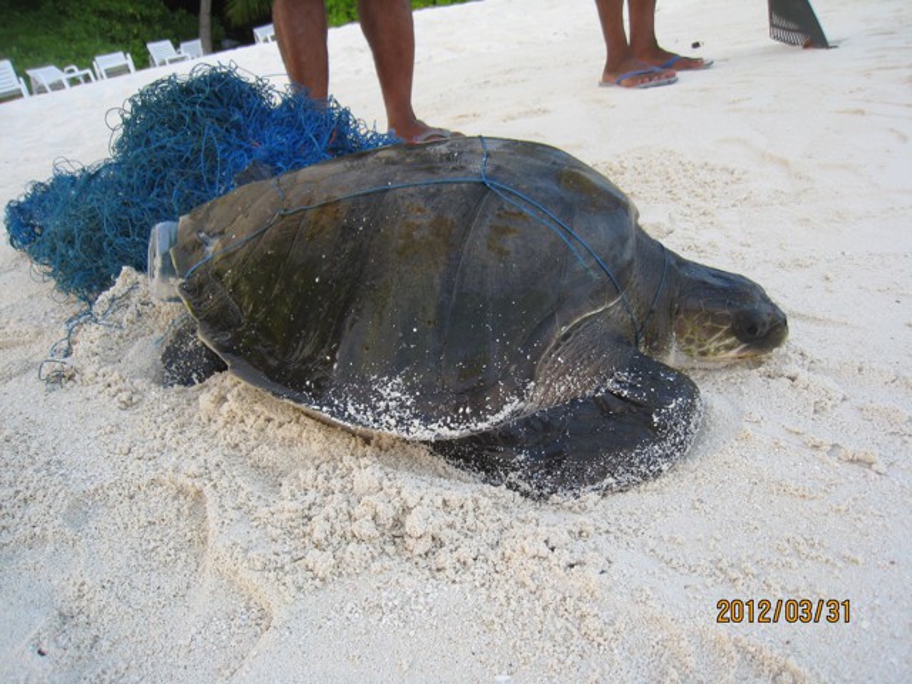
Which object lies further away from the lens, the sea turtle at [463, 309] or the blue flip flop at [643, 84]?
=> The blue flip flop
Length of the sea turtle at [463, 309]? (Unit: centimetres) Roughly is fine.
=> 78cm
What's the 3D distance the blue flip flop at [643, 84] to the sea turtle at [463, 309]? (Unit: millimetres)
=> 1498mm
